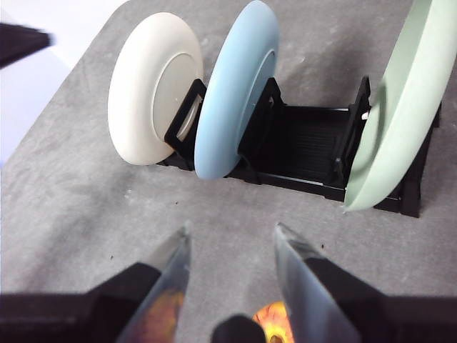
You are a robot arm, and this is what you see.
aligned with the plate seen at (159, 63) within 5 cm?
no
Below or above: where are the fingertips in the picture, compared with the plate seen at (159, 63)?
below
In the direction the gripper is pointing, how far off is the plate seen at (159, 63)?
10.6 in
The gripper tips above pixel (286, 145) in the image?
no
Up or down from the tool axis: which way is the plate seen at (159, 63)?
up
